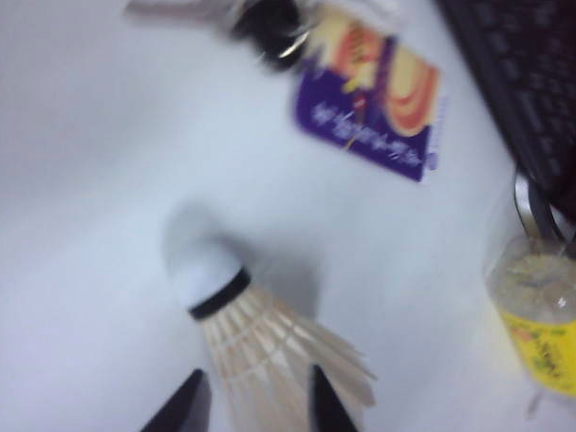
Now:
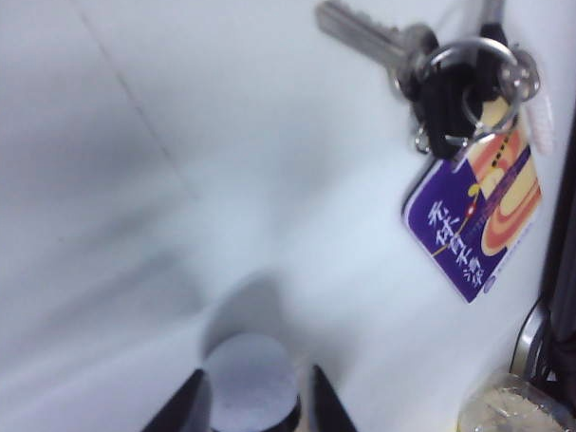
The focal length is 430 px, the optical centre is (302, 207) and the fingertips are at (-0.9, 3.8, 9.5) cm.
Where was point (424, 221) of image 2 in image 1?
[314, 124]
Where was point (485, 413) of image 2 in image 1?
[511, 280]
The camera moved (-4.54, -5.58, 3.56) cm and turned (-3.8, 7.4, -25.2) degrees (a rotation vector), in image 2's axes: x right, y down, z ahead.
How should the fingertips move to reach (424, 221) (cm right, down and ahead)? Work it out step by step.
Match in image 1: (314, 124)
Lens distortion: small
With the camera's turn undone = (314, 124) rotated by (3.8, -7.4, 25.2) degrees = (301, 96)
Shift in y = 96 - 221 = -125 px
Pixels from centre = 96 - 207 = -111 px
Depth = (focal length · move down - pixels from centre · move ahead) / shift = (430 · (-5.58) - (-111) · 3.56) / (-125) = (-2399.4 - (-395.16)) / (-125) = -2004.24 / (-125) = 16.0 cm
Right of the camera = (x - centre x) · depth / focal length = (424 - 302) · 16.0 / 430 = 4.5 cm
Down from the camera = (y - centre y) · depth / focal length = (221 - 207) · 16.0 / 430 = 0.5 cm
Offset = (right, down, depth) - fingertips = (4.5, 0.5, 16.0) - (-0.9, 3.8, 9.5) = (5.4, -3.3, 6.5) cm
Between the fingers? no
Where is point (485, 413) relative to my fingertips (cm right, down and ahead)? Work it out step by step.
Match in image 1: (511, 280)
Lens distortion: small
With the camera's turn undone = (511, 280) rotated by (3.8, -7.4, 25.2) degrees = (404, 314)
Shift in y = 314 - 413 = -99 px
Pixels from centre = 314 - 207 = 107 px
Depth = (focal length · move down - pixels from centre · move ahead) / shift = (430 · (-5.58) - 107 · 3.56) / (-99) = (-2399.4 - 380.92) / (-99) = -2780.32 / (-99) = 28.1 cm
Right of the camera = (x - centre x) · depth / focal length = (485 - 302) · 28.1 / 430 = 12.0 cm
Down from the camera = (y - centre y) · depth / focal length = (413 - 207) · 28.1 / 430 = 13.5 cm
Offset = (right, down, depth) - fingertips = (12.0, 13.5, 28.1) - (-0.9, 3.8, 9.5) = (12.9, 9.7, 18.6) cm
Between the fingers? no
